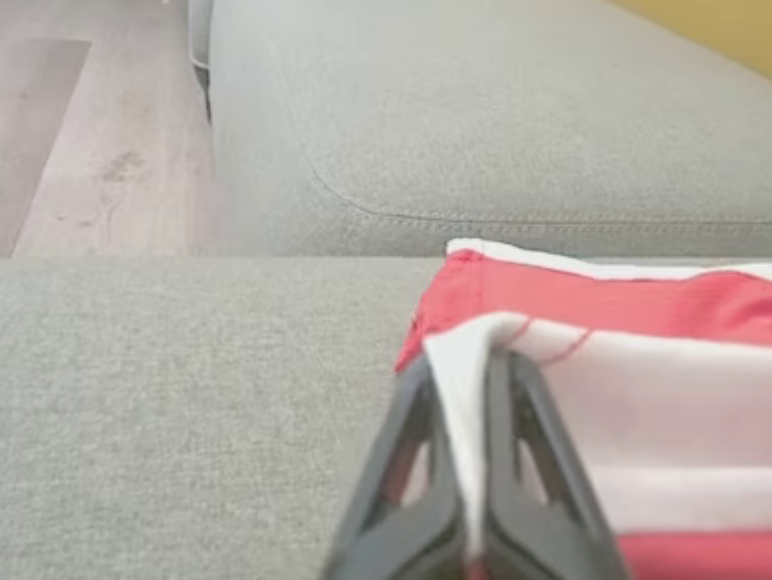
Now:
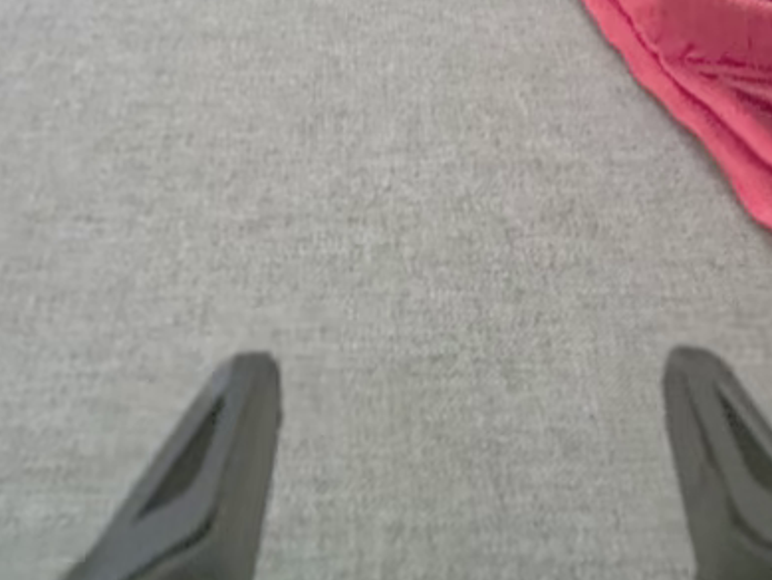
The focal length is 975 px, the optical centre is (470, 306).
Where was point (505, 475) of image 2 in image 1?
out of view
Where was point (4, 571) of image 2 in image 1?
out of view
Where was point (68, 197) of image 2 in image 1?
out of view
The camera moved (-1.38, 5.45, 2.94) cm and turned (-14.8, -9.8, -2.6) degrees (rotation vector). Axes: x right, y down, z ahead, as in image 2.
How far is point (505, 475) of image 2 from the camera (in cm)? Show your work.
Same point in image 1: out of view, so can't triangulate
Estimated depth ~ 14.4 cm
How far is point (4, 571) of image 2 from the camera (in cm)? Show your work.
Same point in image 1: out of view, so can't triangulate
Estimated depth ~ 12.9 cm
